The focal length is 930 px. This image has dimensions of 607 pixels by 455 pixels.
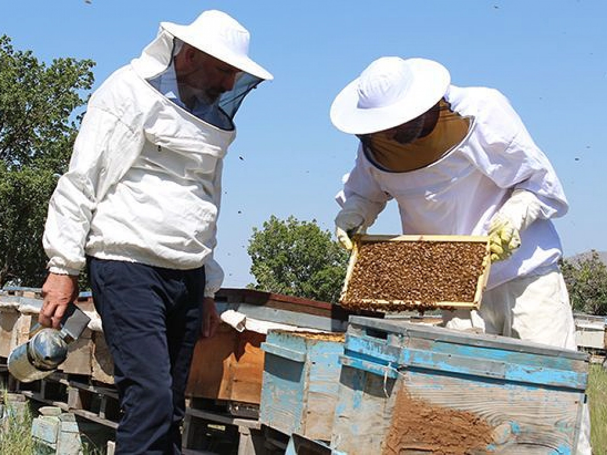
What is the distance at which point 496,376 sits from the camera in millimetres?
3198

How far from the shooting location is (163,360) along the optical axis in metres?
3.56

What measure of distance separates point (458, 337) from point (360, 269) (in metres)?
1.21

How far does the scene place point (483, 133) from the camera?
13.0 feet

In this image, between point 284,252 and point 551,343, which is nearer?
point 551,343

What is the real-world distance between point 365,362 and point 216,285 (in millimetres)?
1067

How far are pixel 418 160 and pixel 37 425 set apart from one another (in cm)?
280

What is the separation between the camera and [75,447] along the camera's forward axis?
5238 millimetres

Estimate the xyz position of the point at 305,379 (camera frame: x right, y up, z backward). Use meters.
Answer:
(0.01, -0.63, -3.82)

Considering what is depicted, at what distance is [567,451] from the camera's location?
3.33 meters

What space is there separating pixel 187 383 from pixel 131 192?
4.44 feet

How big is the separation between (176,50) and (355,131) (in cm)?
83

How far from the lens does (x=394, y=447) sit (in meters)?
3.12

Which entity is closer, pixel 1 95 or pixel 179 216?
pixel 179 216

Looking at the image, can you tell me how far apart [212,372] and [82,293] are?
4.13 feet

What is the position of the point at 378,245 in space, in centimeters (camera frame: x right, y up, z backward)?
(35, -8, -431)

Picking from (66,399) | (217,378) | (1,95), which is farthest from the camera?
(1,95)

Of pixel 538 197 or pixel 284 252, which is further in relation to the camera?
pixel 284 252

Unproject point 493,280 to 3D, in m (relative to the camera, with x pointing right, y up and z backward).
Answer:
(0.84, -0.23, -4.11)

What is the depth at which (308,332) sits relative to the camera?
14.5 ft

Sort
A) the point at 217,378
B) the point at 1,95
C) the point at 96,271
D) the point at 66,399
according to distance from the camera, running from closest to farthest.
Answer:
the point at 96,271
the point at 217,378
the point at 66,399
the point at 1,95

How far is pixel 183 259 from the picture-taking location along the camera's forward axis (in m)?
3.68

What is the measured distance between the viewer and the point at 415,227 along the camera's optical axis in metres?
4.38
